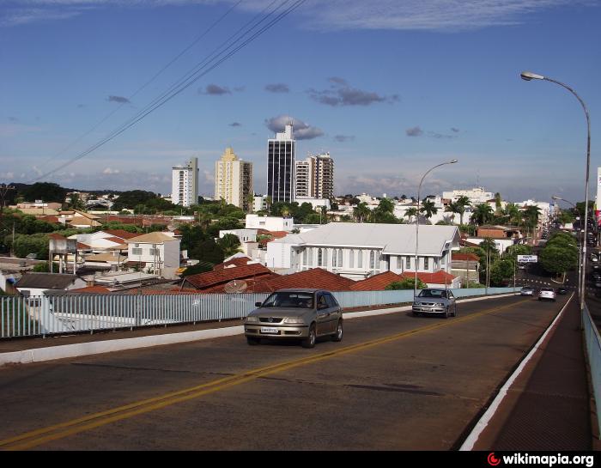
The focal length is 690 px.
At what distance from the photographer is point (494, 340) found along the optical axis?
74.5 ft

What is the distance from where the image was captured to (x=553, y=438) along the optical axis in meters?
8.77

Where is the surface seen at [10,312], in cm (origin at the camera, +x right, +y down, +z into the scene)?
(-628, 169, 1497)

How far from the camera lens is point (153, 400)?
10.1m

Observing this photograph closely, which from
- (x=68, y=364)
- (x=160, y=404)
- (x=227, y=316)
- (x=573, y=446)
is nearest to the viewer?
(x=573, y=446)

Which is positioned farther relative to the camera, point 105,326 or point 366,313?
point 366,313

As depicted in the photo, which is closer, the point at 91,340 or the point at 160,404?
the point at 160,404

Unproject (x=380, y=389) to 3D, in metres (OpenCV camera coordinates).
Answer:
(1.41, 2.73, 12.12)

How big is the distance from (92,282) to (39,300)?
4735 cm

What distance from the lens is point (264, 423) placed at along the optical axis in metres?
8.97

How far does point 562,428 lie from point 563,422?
558 mm

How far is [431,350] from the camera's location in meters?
18.7

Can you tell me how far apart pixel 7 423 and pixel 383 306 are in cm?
3334

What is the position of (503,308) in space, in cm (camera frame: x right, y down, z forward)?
(1320, 485, 4488)

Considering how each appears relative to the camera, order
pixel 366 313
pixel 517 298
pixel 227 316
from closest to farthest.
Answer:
pixel 227 316, pixel 366 313, pixel 517 298

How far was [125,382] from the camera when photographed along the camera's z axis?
11.7m

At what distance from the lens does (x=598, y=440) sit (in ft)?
29.0

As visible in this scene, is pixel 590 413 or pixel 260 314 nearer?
pixel 590 413

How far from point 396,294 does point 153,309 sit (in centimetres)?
2612

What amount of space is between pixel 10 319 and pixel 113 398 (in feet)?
20.0

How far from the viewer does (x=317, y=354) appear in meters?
16.6

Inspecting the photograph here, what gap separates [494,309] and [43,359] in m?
34.0

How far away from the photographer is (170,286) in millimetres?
55812
